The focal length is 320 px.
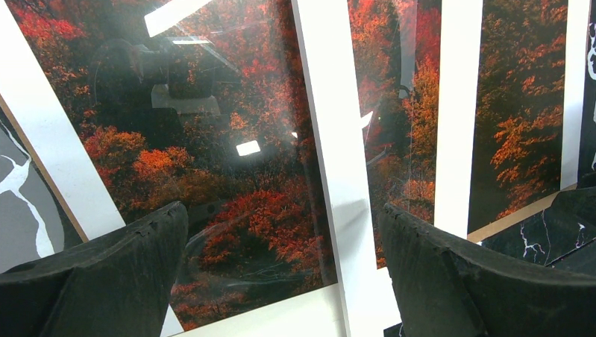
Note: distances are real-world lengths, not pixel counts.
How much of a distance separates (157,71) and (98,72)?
22 mm

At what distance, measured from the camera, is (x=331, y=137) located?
0.532ft

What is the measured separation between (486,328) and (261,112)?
0.376 feet

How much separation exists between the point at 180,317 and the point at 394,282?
111mm

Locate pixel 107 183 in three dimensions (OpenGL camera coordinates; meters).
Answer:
(-0.082, -0.006, -0.135)

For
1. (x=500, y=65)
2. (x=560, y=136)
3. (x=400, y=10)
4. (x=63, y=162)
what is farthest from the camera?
(x=560, y=136)

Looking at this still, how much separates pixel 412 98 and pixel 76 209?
17.0cm

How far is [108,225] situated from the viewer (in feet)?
0.460

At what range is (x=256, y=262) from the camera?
0.170 meters

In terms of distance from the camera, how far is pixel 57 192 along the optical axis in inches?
5.13

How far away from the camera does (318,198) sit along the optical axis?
17.2 cm

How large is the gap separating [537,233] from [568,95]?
102mm

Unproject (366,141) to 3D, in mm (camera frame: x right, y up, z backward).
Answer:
(36, 14, -171)

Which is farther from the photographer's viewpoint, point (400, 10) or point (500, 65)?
point (500, 65)

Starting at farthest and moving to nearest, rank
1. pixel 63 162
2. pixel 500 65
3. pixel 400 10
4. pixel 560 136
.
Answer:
pixel 560 136
pixel 500 65
pixel 400 10
pixel 63 162

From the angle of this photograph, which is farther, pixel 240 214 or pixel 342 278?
pixel 342 278

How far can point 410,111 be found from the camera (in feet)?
0.574

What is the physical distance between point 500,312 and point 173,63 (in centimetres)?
13.5

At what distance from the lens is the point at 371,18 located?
15.3 centimetres

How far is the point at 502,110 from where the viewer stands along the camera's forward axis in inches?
7.74

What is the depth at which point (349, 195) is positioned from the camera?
17.4 centimetres

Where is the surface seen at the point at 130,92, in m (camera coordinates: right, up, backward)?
(-0.069, 0.031, -0.129)
